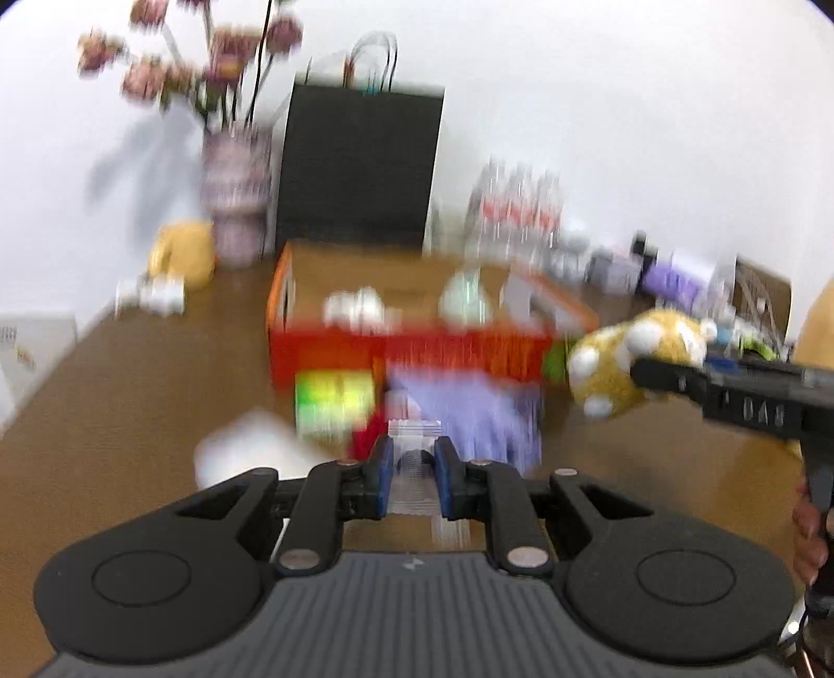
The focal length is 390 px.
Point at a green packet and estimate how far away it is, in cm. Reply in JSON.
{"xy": [333, 402], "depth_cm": 30.0}
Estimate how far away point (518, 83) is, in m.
0.642
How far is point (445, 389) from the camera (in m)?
0.316
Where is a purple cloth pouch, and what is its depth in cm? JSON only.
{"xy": [469, 412], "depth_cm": 28.2}
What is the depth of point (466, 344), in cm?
34.9
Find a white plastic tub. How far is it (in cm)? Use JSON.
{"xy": [244, 454], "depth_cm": 21.1}
